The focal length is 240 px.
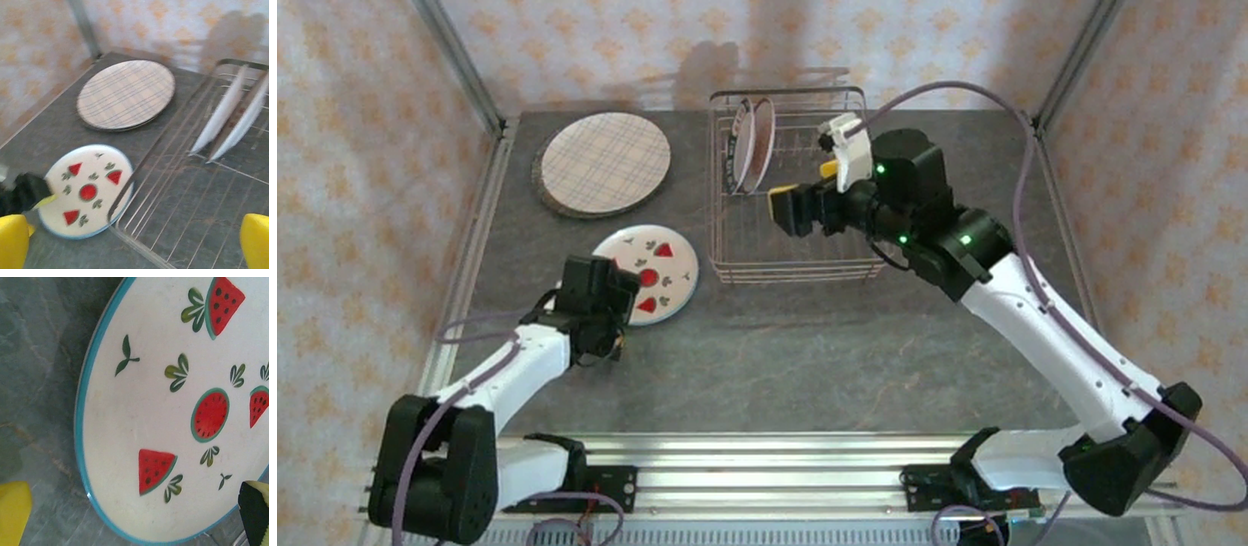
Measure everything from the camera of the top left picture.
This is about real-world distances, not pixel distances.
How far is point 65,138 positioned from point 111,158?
0.160 meters

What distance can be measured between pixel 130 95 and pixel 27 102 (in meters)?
0.349

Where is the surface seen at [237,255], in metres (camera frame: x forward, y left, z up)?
(0.371, -0.157, -0.186)

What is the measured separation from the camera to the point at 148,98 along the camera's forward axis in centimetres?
59.9

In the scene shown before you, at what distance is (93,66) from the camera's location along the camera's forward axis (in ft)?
2.617

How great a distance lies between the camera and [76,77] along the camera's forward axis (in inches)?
34.00

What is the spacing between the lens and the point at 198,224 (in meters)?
0.413

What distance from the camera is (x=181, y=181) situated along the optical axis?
1.541 ft

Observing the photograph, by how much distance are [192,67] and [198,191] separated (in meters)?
0.356

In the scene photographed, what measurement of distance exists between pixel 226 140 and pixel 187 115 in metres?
0.235

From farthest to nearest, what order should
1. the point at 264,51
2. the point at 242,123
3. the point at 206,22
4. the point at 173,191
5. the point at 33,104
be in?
the point at 33,104, the point at 206,22, the point at 264,51, the point at 173,191, the point at 242,123

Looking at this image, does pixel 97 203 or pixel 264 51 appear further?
pixel 264 51

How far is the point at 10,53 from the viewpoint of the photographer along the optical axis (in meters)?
0.663

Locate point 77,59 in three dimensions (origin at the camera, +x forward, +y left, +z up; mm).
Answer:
(840, 196, 261)

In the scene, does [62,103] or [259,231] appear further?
[62,103]

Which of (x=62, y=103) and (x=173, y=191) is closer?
(x=173, y=191)

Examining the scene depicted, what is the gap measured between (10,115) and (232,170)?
0.632 metres

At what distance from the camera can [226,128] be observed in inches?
14.63

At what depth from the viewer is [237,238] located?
38.6cm

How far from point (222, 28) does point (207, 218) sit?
0.397 metres

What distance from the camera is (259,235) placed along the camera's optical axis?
3.19 inches

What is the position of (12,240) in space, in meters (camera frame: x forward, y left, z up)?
(0.082, 0.041, -0.036)

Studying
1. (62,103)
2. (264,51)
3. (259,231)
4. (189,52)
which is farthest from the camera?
(62,103)
